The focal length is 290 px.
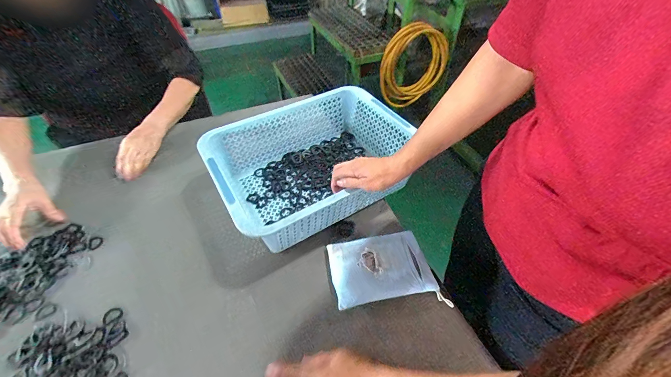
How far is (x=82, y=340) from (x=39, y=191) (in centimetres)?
34.3

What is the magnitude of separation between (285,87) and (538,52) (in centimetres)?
190.2

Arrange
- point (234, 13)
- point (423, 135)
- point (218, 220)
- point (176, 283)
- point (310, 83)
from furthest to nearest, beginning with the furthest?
point (234, 13), point (310, 83), point (218, 220), point (176, 283), point (423, 135)

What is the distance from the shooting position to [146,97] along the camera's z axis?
40.01 inches

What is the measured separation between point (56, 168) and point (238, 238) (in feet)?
1.786

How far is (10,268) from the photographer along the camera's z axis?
0.516m

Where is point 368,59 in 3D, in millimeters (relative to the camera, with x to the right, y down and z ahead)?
(170, -661, 1509)

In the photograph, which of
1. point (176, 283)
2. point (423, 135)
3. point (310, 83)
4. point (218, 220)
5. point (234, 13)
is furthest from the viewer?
point (234, 13)

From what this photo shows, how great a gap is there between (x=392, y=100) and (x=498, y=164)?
130.3 centimetres

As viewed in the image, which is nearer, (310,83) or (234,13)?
(310,83)

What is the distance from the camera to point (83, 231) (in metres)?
0.572

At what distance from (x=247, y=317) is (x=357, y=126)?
49.5 cm

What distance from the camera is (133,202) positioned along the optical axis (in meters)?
0.633

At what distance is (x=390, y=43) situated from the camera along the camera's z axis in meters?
1.450

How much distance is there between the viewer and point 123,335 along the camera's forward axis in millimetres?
448

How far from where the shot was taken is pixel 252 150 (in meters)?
0.666

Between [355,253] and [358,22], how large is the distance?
2.247 m

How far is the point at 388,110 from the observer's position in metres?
0.653

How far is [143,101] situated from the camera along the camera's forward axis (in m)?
1.041

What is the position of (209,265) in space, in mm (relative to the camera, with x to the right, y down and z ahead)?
(-227, 140, 533)

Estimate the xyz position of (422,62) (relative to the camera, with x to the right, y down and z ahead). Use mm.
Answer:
(468, -679, 1582)

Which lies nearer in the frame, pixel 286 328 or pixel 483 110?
pixel 483 110

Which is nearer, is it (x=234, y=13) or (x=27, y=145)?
(x=27, y=145)
